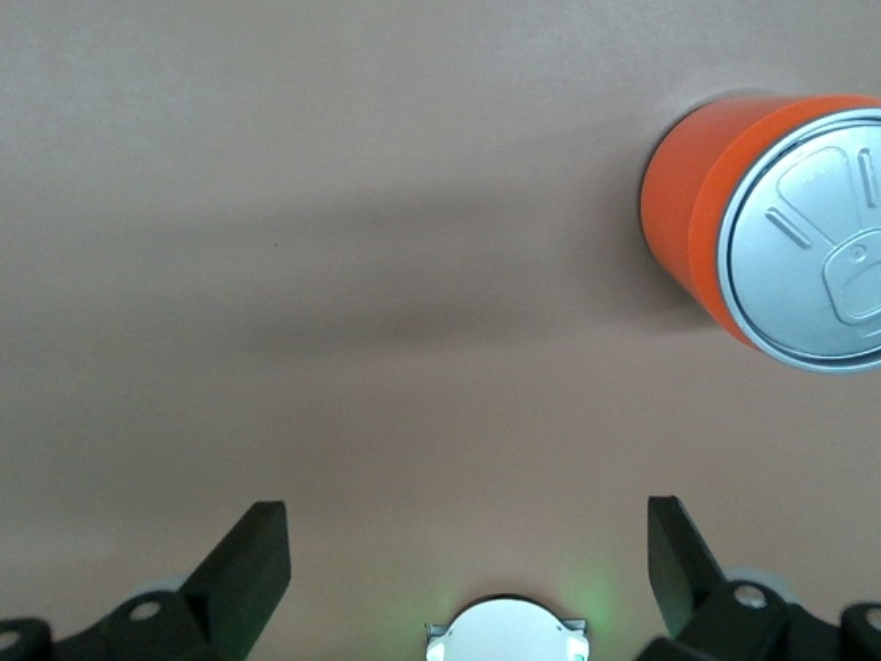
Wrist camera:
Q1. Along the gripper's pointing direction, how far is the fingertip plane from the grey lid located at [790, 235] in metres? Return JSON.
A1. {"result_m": 0.212}

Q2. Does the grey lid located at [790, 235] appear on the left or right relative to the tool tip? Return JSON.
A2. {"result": "right"}

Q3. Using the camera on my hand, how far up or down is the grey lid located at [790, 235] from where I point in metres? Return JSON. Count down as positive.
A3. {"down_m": -0.065}

